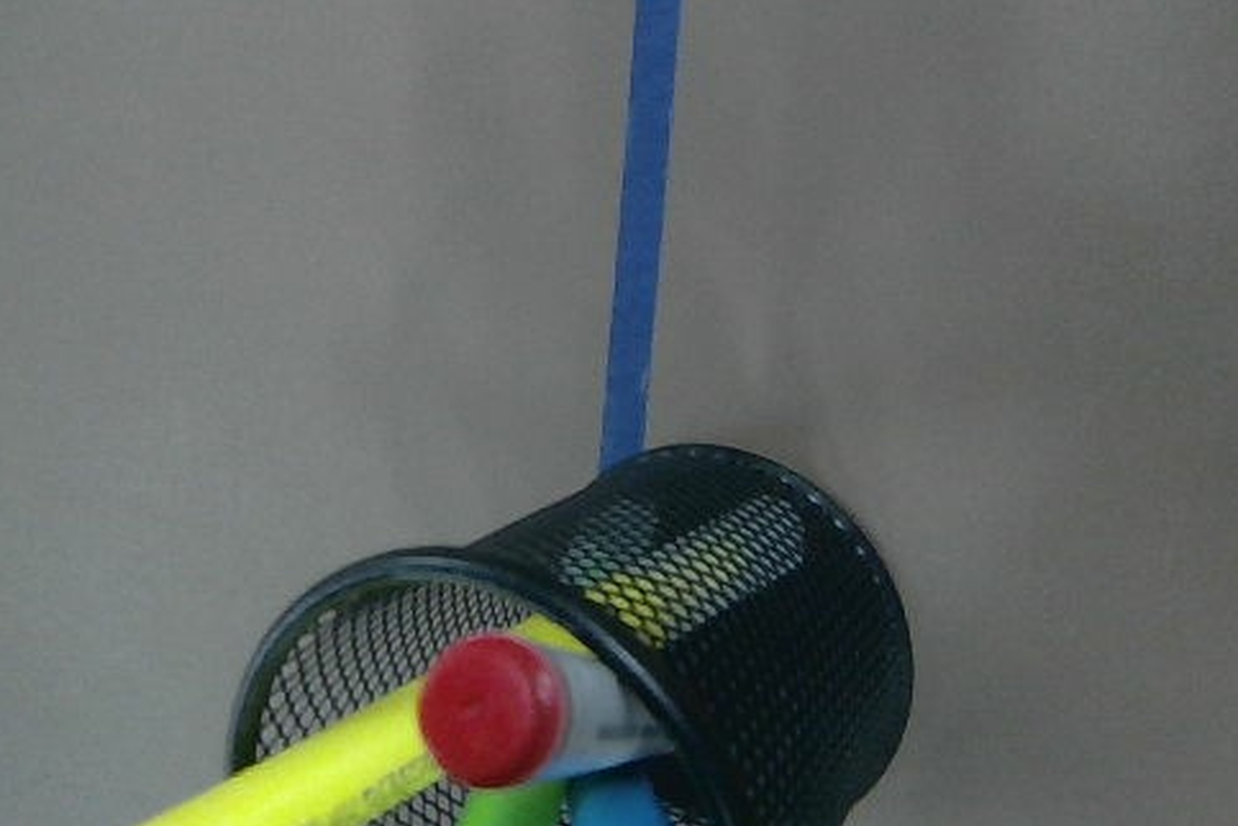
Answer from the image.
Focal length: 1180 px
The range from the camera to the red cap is 153 millimeters.
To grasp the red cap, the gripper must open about 19 millimeters.
